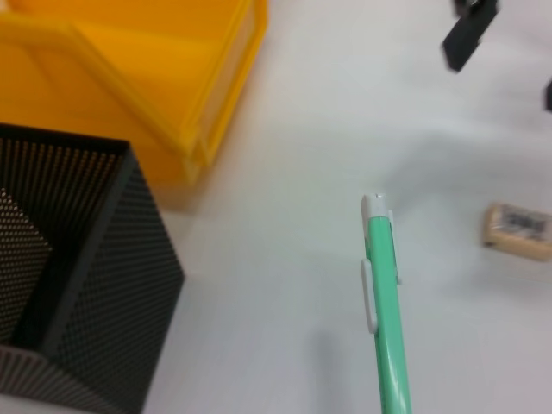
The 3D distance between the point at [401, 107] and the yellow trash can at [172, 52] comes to 15.2 cm.
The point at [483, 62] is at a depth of 33.5 cm.
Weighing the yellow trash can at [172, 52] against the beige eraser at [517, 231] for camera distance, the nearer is the beige eraser.
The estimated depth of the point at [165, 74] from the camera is 34.0 cm.
